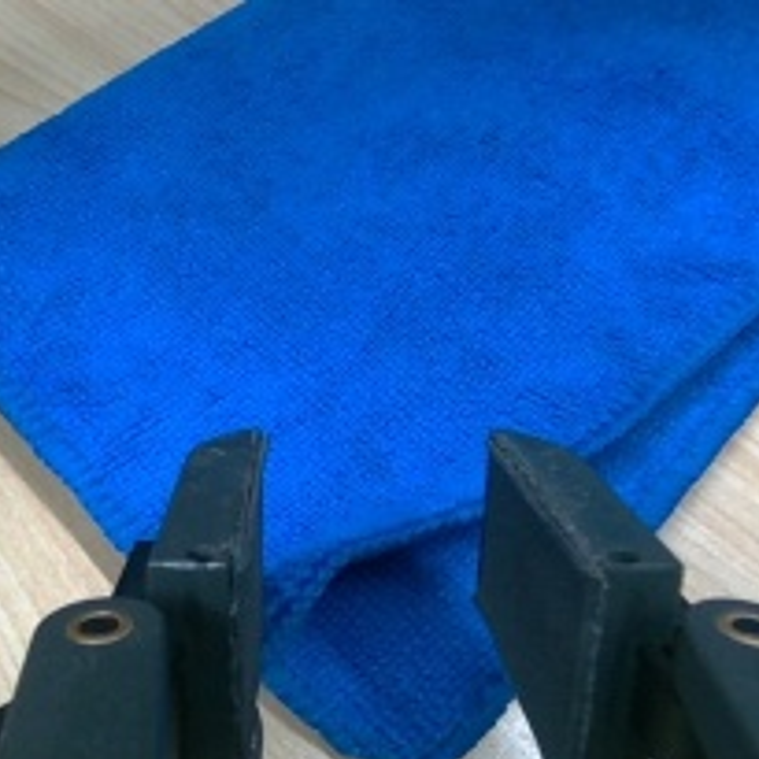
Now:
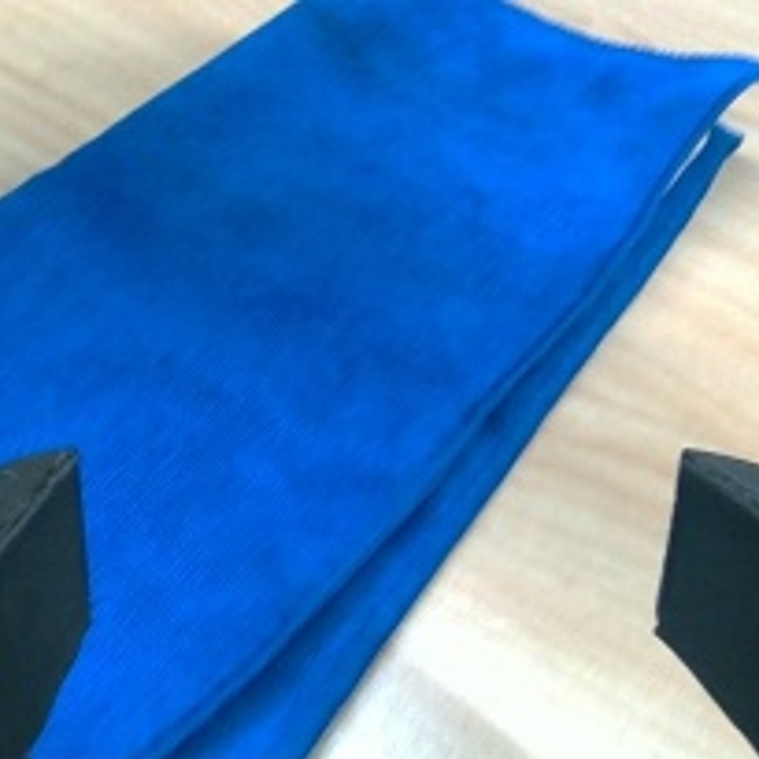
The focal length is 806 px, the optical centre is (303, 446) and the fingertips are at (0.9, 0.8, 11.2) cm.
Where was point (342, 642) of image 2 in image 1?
[689, 429]
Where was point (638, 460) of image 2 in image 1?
out of view
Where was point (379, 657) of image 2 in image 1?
[726, 446]
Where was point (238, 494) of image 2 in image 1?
[573, 275]
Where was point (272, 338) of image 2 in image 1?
[603, 123]
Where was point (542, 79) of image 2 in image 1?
out of view
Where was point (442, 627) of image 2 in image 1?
out of view
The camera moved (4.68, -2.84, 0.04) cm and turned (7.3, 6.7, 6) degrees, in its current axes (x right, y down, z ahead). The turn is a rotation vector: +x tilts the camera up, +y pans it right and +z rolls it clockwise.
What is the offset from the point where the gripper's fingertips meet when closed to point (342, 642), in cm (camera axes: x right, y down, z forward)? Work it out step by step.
Match in image 1: (689, 429)
Lens distortion: small
Without the rotation = (689, 429) rotated by (-7.3, -6.7, -6) degrees = (581, 497)
Shift in x = 581 - 342 = 239 px
Pixels from centre = 581 - 303 = 278 px
Depth = (focal length * move right - pixels from centre * move ahead) / shift = (806 * 4.68 - 278 * 0.04) / 239 = (3772.08 - 11.12) / 239 = 3760.96 / 239 = 15.7 cm
Right of the camera = (x - centre x) * depth / focal length = (342 - 303) * 15.7 / 806 = 0.8 cm
Down from the camera = (y - centre y) * depth / focal length = (642 - 446) * 15.7 / 806 = 3.8 cm
From the fingertips = (right, down, depth) - fingertips = (0.8, 3.8, 15.7) - (0.9, 0.8, 11.2) = (-0.1, 3.0, 4.5) cm
Between the fingers? no
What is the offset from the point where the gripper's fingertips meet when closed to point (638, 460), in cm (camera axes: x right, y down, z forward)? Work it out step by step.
Match in image 1: out of view, so can't triangulate
Estimated depth: about 18.2 cm
Right of the camera = (x - centre x) * depth / focal length = (638 - 303) * 18.2 / 806 = 7.6 cm
Down from the camera = (y - centre y) * depth / focal length = (460 - 446) * 18.2 / 806 = 0.3 cm
From the fingertips = (right, down, depth) - fingertips = (7.6, 0.3, 18.2) - (0.9, 0.8, 11.2) = (6.7, -0.5, 7.0) cm
Between the fingers? no
